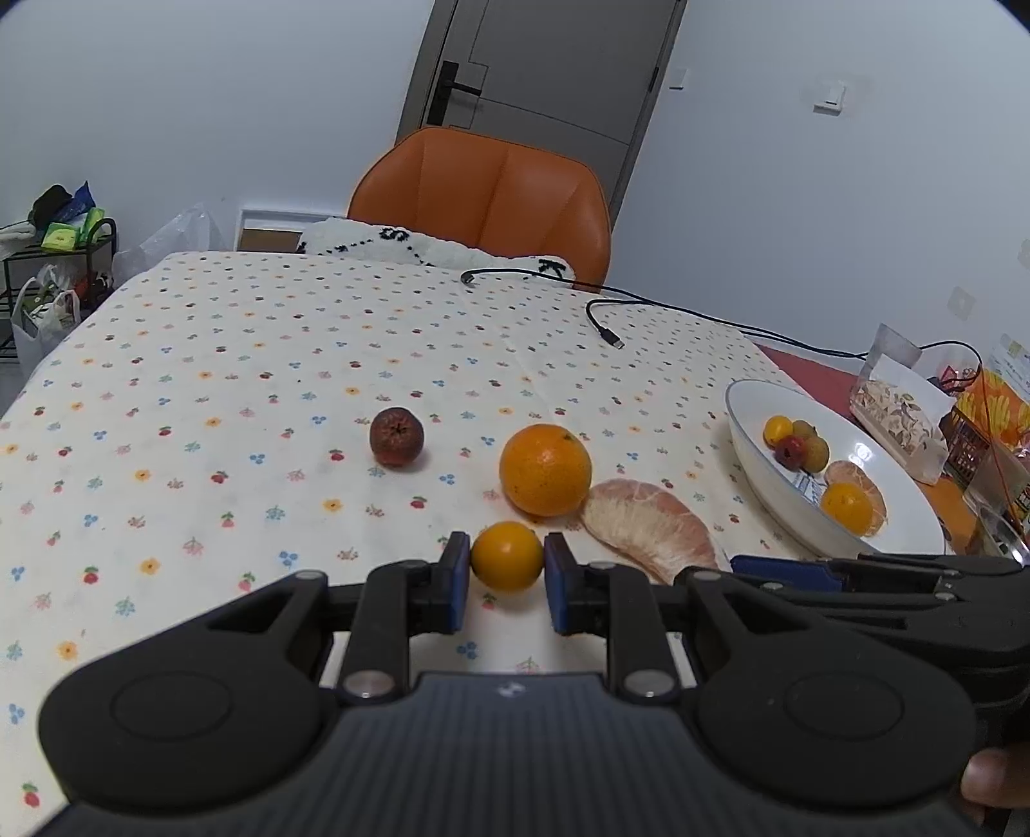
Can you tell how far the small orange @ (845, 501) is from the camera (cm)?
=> 23.9 cm or so.
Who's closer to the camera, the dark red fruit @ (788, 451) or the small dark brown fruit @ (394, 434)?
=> The small dark brown fruit is nearer.
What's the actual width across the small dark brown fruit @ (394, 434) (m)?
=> Maybe 0.024 m.
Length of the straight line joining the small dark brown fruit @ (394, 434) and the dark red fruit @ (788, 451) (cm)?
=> Estimated: 27.7 cm.
